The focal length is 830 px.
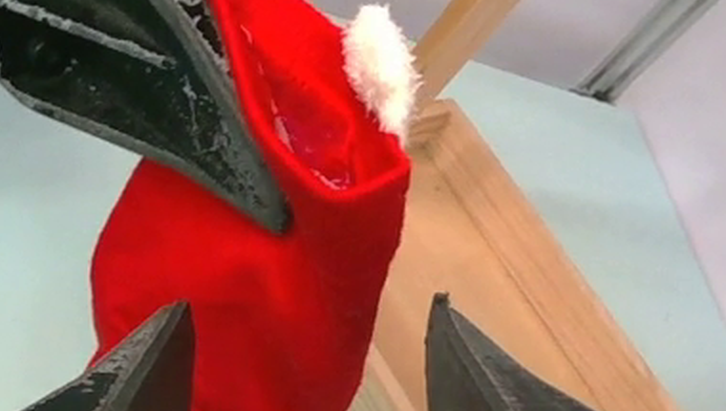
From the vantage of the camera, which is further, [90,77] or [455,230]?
[455,230]

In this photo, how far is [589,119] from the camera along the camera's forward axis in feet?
2.993

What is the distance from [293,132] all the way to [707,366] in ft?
2.347

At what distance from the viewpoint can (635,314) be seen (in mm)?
751

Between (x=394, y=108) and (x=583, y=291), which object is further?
(x=583, y=291)

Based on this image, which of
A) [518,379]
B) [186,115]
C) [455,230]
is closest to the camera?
[518,379]

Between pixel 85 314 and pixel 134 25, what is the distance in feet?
1.183

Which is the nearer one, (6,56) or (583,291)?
(6,56)

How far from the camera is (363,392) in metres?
0.506

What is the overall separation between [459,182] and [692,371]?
0.271 meters

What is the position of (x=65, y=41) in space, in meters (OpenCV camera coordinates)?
(-0.065, -0.036, 0.177)

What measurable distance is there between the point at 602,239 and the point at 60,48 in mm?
684

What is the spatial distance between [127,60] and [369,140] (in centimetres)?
6.5

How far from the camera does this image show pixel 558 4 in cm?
91.2

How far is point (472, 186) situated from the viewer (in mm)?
698

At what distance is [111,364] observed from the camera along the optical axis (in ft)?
0.359

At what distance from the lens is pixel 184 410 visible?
13.2cm

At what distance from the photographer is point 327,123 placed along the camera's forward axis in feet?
0.440

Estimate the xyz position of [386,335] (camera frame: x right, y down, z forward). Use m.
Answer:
(0.016, 0.092, 0.584)

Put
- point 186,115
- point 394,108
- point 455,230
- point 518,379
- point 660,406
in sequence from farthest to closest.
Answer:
point 455,230
point 660,406
point 186,115
point 394,108
point 518,379

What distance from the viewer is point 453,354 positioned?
118 millimetres

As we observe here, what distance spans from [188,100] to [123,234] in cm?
3.9

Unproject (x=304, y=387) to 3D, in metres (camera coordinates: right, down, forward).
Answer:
(-0.012, 0.036, 0.160)
